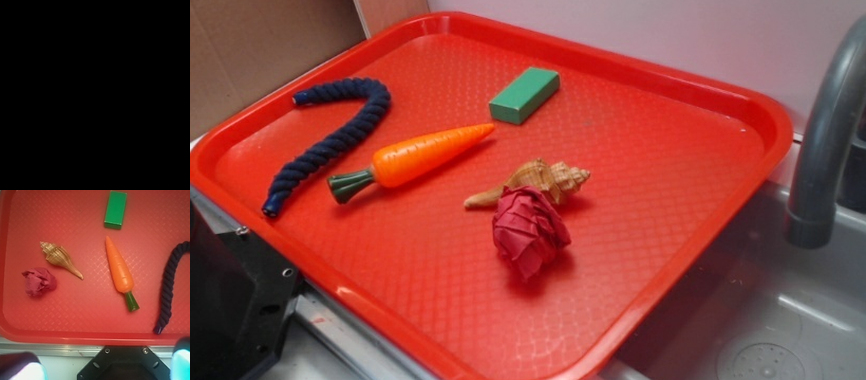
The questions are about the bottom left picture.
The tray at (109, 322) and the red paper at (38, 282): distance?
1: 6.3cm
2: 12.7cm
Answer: 2
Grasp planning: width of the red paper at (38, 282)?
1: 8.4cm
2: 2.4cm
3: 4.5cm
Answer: 3
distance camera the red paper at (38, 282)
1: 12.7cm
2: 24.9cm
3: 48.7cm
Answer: 2
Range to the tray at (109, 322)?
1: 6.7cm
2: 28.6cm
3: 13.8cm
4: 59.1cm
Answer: 2
